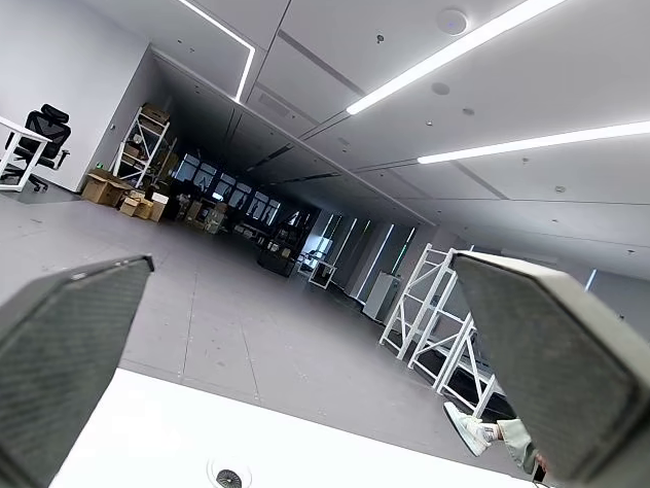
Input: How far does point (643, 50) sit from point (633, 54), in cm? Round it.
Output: 5 cm
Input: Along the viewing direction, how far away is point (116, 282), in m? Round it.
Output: 0.07 m
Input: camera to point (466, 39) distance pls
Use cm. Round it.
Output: 207 cm
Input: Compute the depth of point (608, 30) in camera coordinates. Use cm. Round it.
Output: 169 cm
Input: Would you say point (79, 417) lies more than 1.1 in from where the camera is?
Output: Yep
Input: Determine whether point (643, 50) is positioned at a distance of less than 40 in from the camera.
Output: Nope
